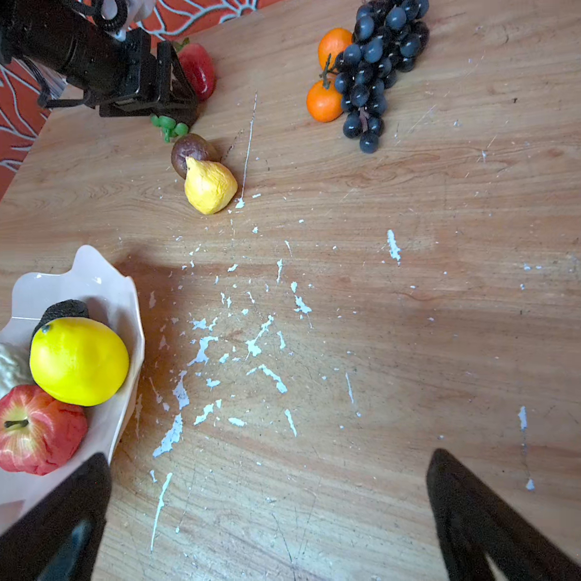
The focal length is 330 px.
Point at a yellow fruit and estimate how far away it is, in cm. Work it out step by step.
Location: (211, 186)
Endpoints: (185, 184), (237, 188)
Size in pixels = sqrt((237 - 185)**2 + (188 - 184)**2) = 52 px
True size ~ 5.5 cm
Depth = focal length * true size / size in pixels = 330 * 5.5 / 52 = 34.9 cm
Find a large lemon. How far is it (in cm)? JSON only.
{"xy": [79, 358], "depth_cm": 26.4}
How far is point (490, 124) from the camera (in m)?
0.284
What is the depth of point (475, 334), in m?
0.225
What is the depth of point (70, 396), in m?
0.272
